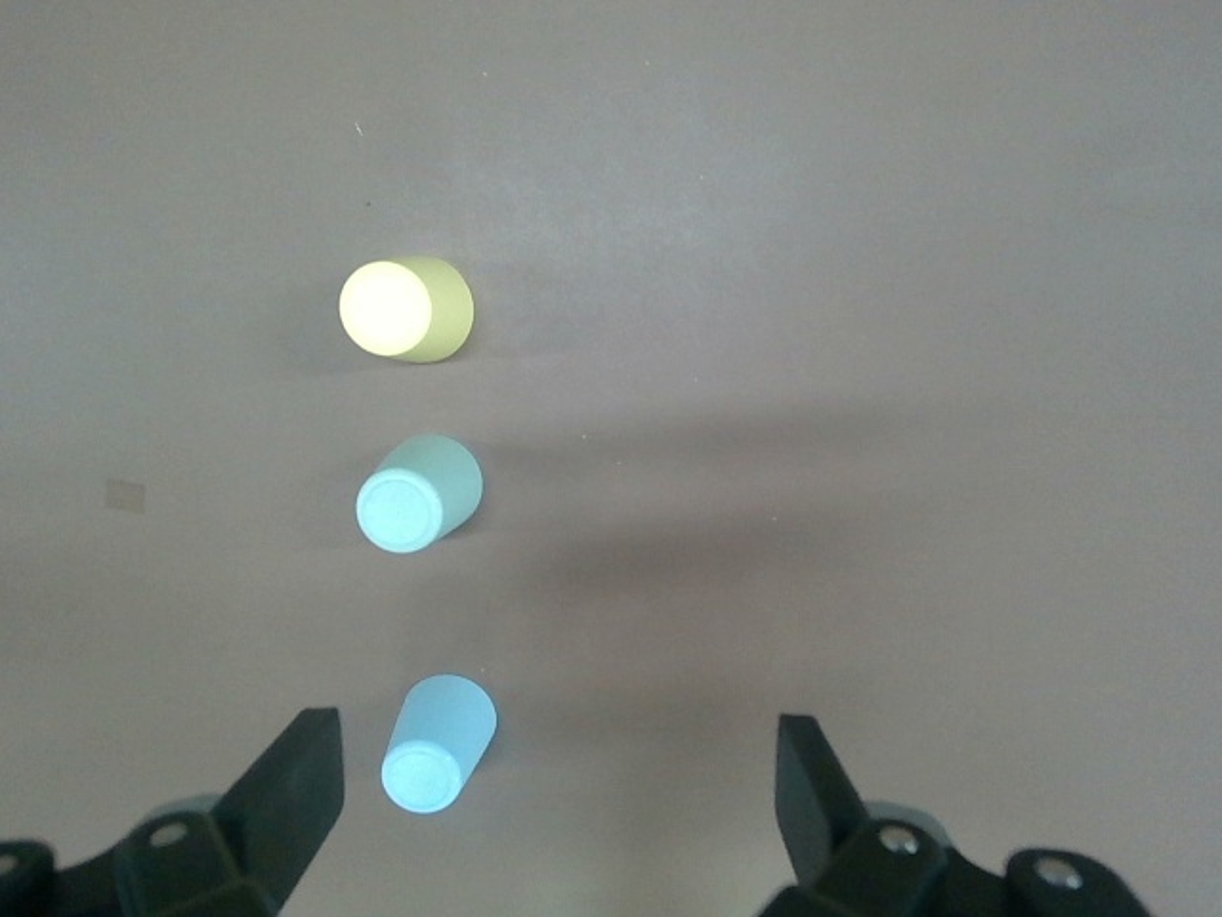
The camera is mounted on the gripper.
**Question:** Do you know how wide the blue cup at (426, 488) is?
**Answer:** About 6.5 centimetres across.

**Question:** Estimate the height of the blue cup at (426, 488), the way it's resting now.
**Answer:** It stands 9.1 centimetres high.

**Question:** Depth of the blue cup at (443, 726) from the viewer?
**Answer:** 53.2 centimetres.

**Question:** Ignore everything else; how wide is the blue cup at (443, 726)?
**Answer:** Around 6.5 centimetres across.

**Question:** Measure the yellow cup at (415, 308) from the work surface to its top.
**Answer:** It stands 8.4 centimetres high.

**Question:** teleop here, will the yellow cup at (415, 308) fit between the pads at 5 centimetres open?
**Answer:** No

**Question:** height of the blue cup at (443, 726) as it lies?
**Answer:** Its top is 8.7 centimetres up.

